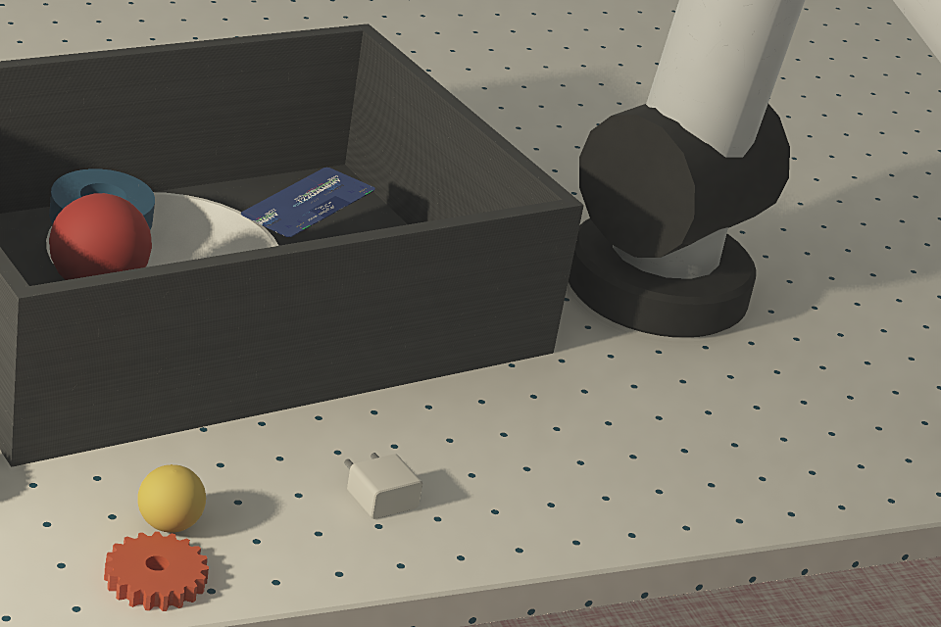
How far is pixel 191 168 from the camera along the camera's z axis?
1.54 m

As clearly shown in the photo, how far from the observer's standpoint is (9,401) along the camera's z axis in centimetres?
120.7

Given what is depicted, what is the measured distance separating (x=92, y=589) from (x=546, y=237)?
1.328ft

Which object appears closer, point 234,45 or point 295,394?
point 295,394

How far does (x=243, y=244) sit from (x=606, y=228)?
26.2 centimetres

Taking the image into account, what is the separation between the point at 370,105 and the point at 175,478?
1.586ft

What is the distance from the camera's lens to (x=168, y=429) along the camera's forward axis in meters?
1.27

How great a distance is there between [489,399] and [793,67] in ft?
2.34

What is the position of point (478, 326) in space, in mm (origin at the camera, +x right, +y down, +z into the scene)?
(6, 9, 1377)

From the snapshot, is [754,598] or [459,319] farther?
[754,598]

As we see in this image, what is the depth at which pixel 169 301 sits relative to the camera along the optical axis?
1.22 metres

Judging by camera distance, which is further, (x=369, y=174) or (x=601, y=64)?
(x=601, y=64)

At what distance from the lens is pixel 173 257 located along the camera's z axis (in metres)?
1.45

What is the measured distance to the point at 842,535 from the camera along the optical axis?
1.29 m

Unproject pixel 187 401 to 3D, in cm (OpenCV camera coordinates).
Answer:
(-17.8, 5.5, 127.2)

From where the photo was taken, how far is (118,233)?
1.30m

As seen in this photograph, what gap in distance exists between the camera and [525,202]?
141.0cm
